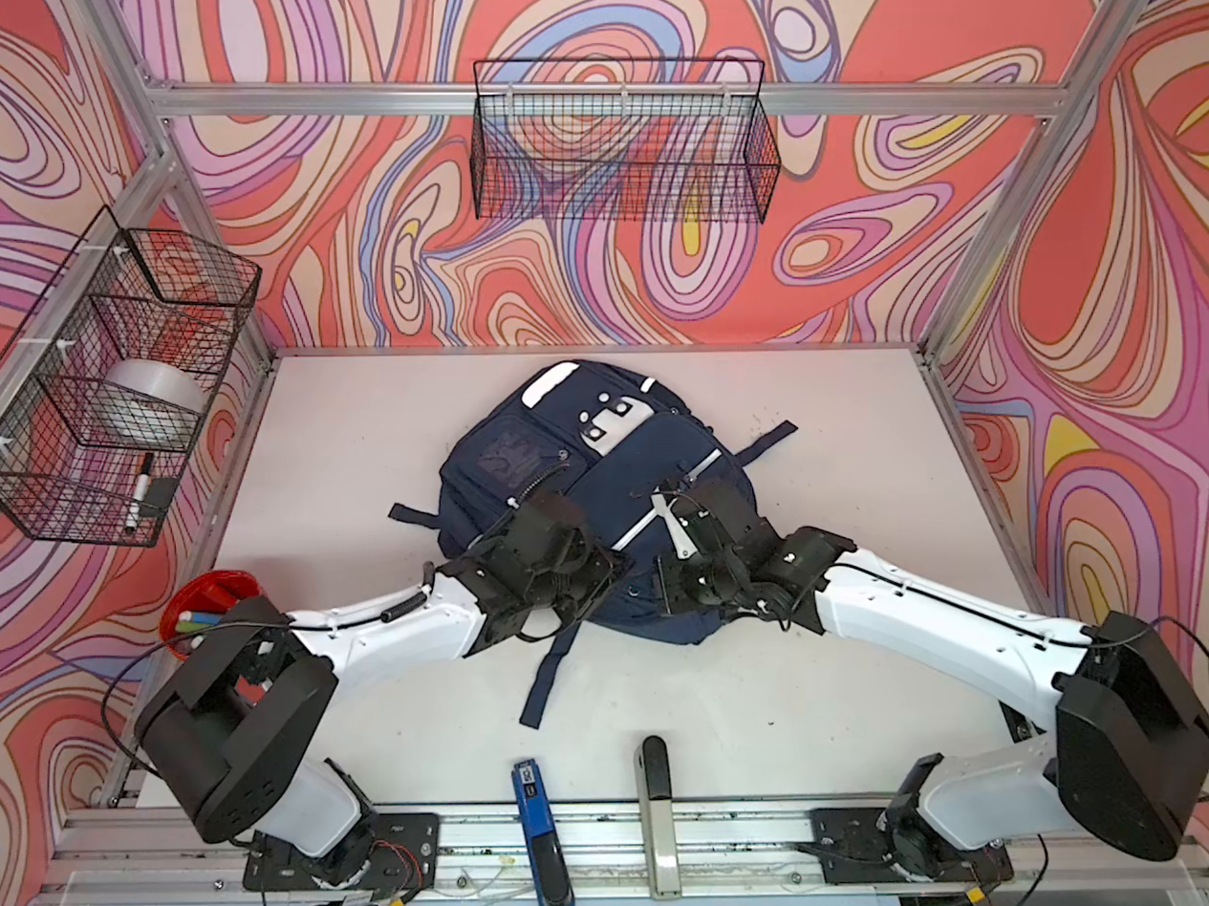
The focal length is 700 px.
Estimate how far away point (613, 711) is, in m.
0.848
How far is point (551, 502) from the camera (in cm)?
69.9
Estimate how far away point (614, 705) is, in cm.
84.8
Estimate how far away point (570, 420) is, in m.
0.999
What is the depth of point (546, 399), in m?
1.050
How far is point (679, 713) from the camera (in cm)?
84.5
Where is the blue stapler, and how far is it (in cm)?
(532, 804), 74.0 cm
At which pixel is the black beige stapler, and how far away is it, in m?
(653, 755), 0.762 m
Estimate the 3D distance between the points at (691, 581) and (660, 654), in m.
0.207
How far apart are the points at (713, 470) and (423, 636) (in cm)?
50.3
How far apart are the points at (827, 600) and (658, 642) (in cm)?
34.7
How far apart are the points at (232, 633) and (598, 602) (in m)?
0.420
